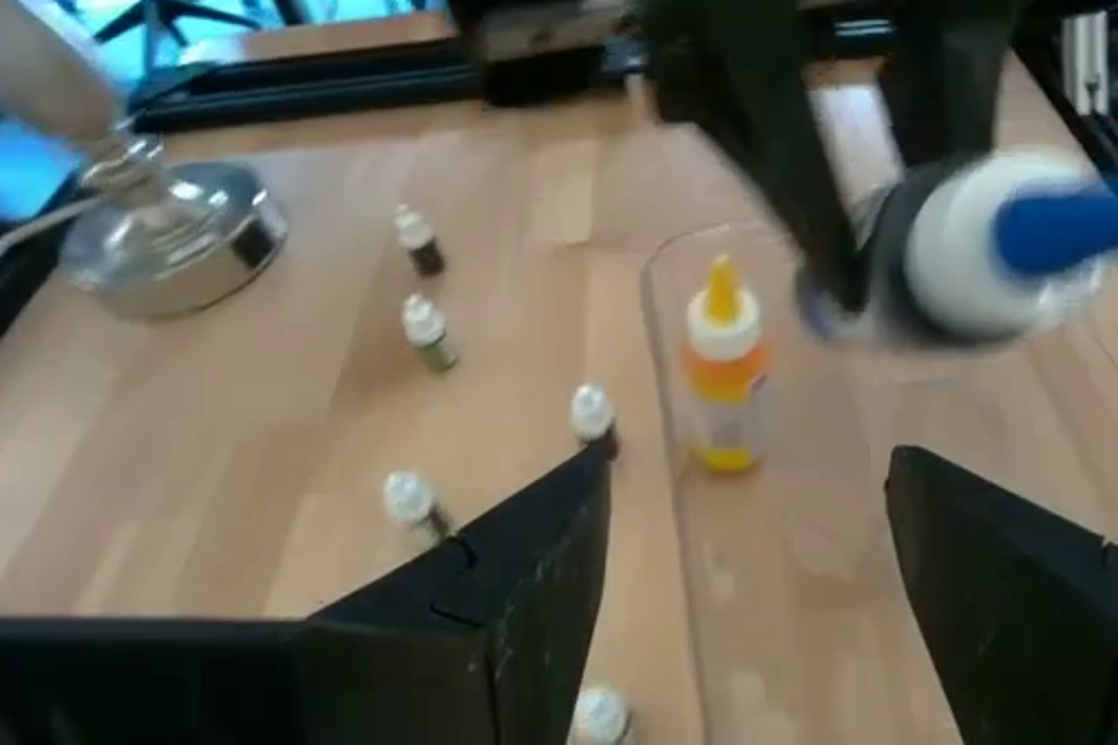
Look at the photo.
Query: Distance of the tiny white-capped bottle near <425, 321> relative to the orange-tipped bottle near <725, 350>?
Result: Around 7.2in.
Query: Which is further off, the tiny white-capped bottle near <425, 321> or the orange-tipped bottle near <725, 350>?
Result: The tiny white-capped bottle.
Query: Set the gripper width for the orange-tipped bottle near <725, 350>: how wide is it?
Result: Around 1.3in.
